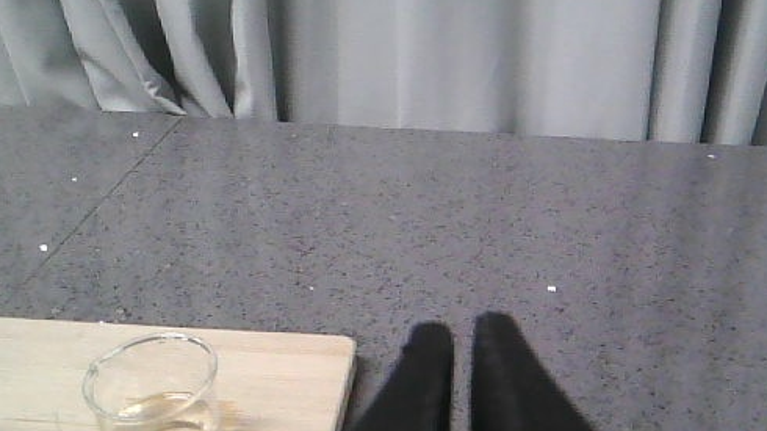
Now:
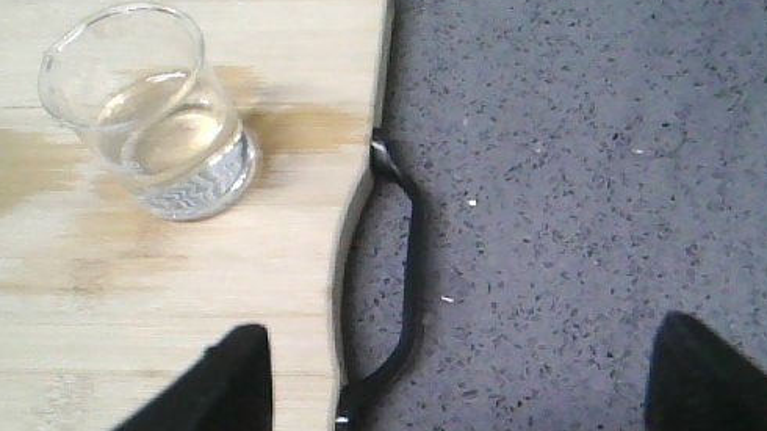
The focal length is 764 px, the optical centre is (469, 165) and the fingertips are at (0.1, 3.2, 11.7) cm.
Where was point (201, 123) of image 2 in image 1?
out of view
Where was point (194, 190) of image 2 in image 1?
out of view
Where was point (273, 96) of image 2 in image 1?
[248, 426]
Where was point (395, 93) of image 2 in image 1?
out of view
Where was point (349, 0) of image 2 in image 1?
[323, 356]
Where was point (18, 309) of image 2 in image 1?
out of view
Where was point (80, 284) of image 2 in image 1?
out of view
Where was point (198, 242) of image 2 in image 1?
out of view
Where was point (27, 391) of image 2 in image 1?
out of view
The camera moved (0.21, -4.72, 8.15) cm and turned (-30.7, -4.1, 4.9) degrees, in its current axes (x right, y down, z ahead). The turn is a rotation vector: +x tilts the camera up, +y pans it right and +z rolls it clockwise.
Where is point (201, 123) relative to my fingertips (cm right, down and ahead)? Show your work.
In image 1: out of view, so can't triangulate
Depth ≈ 24.9 cm
Right of the camera ≈ -8.6 cm
Down from the camera ≈ -1.3 cm
Offset = (right, down, depth) - fingertips = (-8.6, -1.3, 24.9) - (0.1, 3.2, 11.7) = (-8.7, -4.5, 13.2) cm
Between the fingers? no
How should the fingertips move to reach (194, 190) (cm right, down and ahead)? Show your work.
In image 1: out of view, so can't triangulate
Depth ≈ 25.6 cm
Right of the camera = (x - centre x) × depth / focal length = (194 - 469) × 25.6 / 764 = -9.2 cm
Down from the camera = (y - centre y) × depth / focal length = (190 - 165) × 25.6 / 764 = 0.8 cm
Offset = (right, down, depth) - fingertips = (-9.2, 0.8, 25.6) - (0.1, 3.2, 11.7) = (-9.3, -2.4, 13.9) cm
Between the fingers? no
